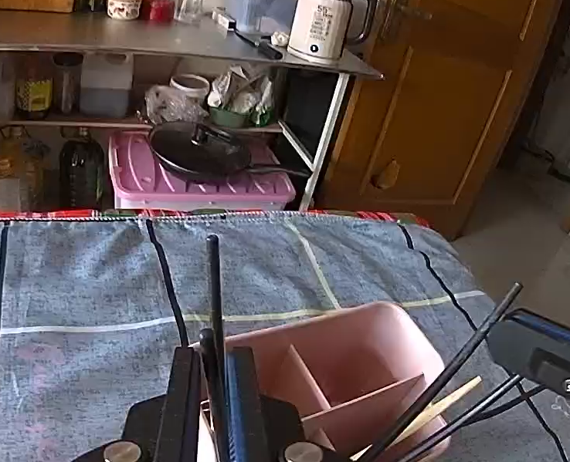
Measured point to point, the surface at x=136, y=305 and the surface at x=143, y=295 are 14 mm apart.
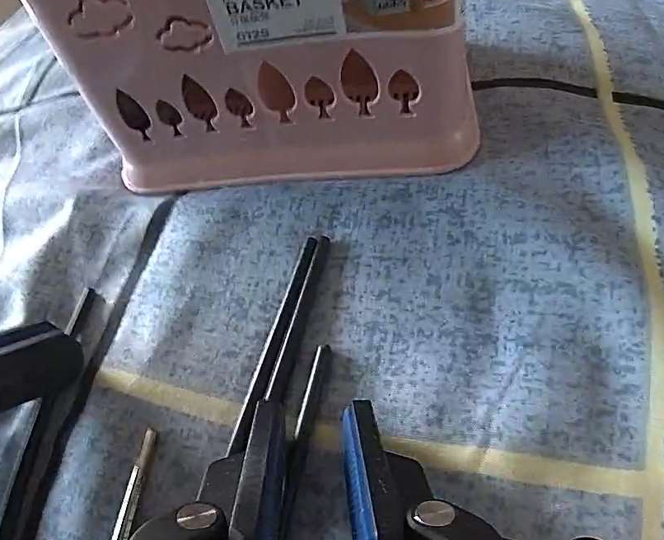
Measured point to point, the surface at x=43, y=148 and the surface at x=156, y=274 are 134 mm apart.
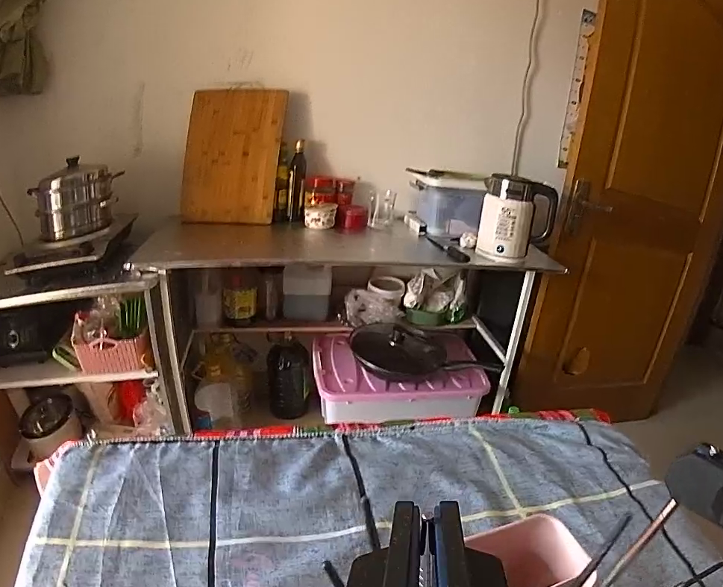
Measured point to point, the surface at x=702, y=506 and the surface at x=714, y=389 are 2825 mm apart.
